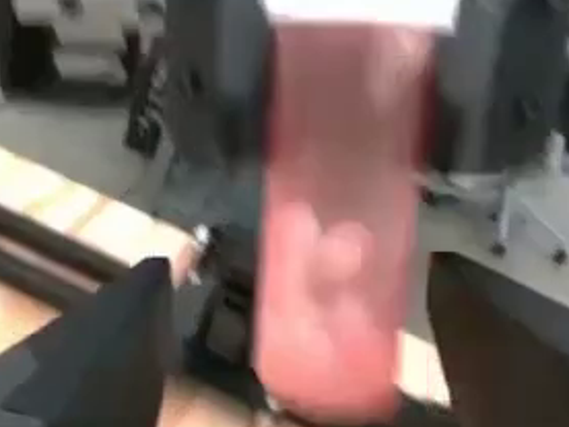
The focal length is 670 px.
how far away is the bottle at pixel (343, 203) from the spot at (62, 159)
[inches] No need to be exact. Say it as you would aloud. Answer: ninety-nine inches
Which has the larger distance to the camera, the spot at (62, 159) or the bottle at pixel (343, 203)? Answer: the spot at (62, 159)
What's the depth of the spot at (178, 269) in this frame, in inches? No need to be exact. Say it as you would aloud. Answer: twenty-six inches
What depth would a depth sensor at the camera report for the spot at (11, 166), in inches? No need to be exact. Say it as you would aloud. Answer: twenty-eight inches
